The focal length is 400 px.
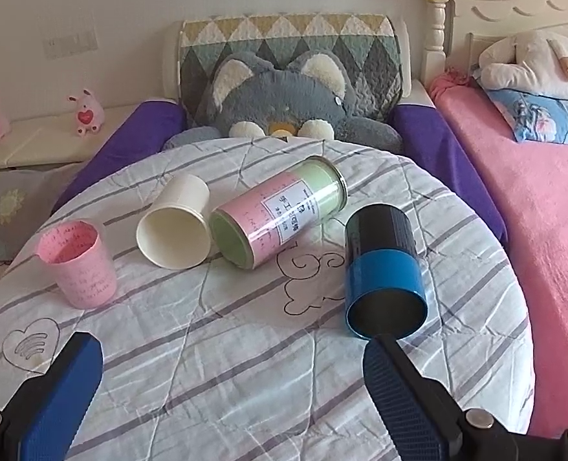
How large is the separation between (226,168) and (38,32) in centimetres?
131.9

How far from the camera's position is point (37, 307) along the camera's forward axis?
1.112 feet

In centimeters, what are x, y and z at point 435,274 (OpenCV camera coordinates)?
(14.8, 4.2, 36.8)

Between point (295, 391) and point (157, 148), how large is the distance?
2.777 ft

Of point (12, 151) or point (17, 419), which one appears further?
point (12, 151)

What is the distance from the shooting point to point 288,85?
100.1 cm

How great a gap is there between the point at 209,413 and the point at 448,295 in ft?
0.77

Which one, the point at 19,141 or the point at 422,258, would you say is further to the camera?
the point at 19,141

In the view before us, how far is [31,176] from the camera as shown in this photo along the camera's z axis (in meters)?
1.08

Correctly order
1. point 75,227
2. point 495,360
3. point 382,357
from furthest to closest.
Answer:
point 75,227 > point 495,360 > point 382,357

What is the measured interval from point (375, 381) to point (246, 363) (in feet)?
0.69

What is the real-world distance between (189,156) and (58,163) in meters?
0.84

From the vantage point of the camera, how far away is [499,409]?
0.26 meters

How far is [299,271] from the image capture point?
380mm

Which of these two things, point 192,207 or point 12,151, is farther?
point 12,151

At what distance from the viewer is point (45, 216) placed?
983mm

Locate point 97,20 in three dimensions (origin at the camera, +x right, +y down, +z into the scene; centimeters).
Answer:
(-66.0, -78.3, 120.3)

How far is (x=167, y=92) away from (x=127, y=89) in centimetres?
34.0

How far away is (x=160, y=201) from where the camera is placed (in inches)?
14.40

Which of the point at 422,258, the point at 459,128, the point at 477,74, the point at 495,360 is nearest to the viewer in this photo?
the point at 495,360

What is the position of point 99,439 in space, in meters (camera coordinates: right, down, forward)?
(-0.132, 0.155, 0.242)

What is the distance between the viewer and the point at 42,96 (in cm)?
139.2

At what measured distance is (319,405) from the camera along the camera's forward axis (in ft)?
0.89
